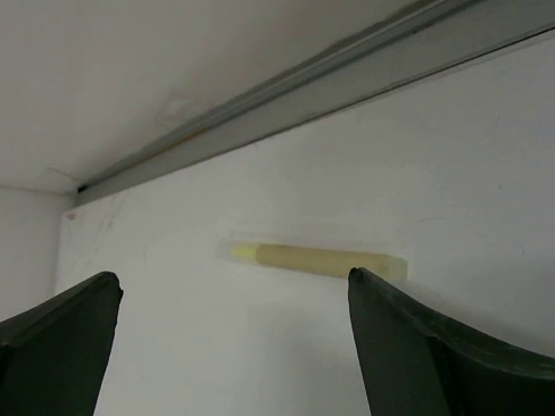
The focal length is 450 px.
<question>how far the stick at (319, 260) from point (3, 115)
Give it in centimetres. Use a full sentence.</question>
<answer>From the stick at (319, 260) to point (3, 115) it is 27.4cm.</answer>
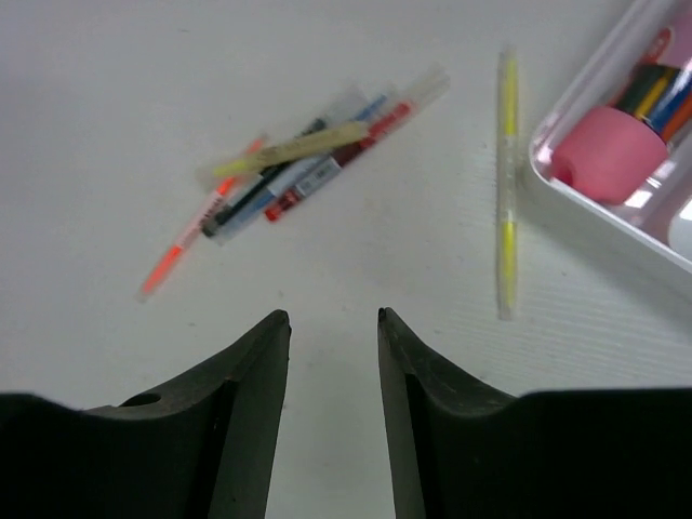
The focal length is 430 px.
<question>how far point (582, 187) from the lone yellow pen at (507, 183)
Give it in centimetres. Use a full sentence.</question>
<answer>From point (582, 187) to the lone yellow pen at (507, 183) it is 4.8cm.</answer>
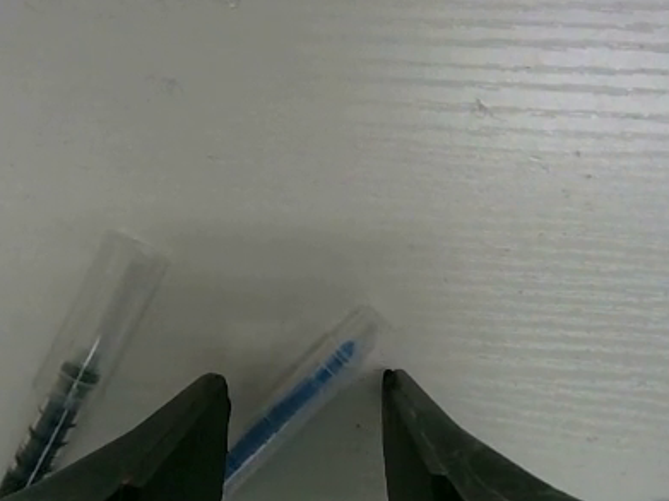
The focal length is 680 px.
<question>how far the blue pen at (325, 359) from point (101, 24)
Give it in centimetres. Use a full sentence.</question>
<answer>From the blue pen at (325, 359) to point (101, 24) it is 8.9cm.</answer>
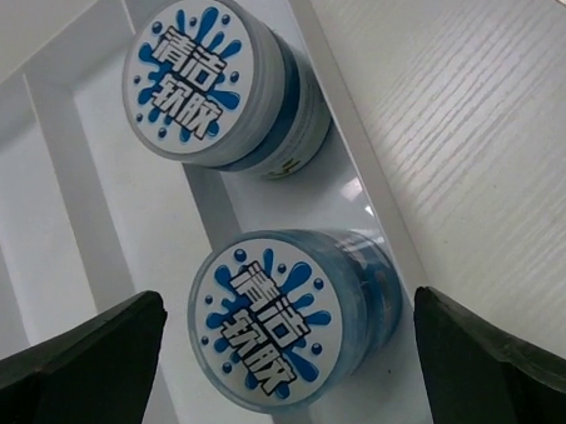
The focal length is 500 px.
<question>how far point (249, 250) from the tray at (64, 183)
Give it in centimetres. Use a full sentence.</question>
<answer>From point (249, 250) to the tray at (64, 183) it is 15.9cm.</answer>
